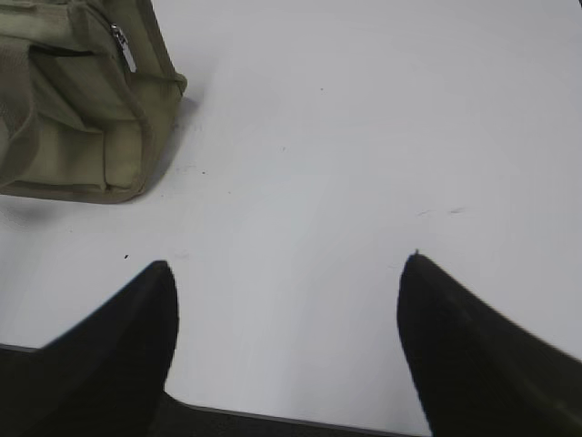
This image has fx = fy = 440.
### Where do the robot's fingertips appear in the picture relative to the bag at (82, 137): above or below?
below

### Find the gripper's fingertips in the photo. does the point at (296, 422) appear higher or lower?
lower

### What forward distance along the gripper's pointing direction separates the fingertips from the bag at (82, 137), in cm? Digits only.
28.5

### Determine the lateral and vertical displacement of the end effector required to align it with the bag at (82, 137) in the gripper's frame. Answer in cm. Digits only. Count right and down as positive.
[-17.4, 3.7]

